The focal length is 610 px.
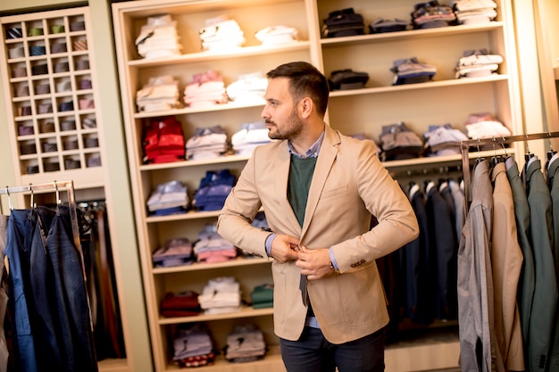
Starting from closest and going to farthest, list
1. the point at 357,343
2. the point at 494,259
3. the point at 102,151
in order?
the point at 357,343 → the point at 494,259 → the point at 102,151

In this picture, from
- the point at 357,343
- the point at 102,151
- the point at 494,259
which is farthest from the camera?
the point at 102,151

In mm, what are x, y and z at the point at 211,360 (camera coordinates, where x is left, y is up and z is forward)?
(429, -1100, 3834)

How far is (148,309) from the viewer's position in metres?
3.74

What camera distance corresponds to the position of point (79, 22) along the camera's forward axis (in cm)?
373

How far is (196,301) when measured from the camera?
3.83m

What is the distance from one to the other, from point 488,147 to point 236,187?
2.25 m

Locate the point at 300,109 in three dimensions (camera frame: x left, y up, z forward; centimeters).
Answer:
(-7, 26, 203)

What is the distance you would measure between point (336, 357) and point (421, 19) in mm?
2451

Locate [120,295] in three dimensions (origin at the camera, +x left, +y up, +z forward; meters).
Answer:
(0.96, -0.67, 3.71)

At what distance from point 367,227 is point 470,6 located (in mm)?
2222

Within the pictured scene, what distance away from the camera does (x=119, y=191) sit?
12.1 ft

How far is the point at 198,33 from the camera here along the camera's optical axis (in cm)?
406

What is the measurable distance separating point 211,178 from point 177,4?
1086mm

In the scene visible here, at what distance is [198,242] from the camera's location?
389 centimetres

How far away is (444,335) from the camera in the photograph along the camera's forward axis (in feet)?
12.7

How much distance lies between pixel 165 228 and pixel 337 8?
187cm

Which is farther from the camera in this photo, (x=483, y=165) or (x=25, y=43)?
(x=25, y=43)

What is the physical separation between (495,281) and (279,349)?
6.16ft

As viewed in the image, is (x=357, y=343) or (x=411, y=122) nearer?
(x=357, y=343)

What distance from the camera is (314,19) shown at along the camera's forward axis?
3.67 metres

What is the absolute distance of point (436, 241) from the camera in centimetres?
355

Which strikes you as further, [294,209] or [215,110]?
[215,110]
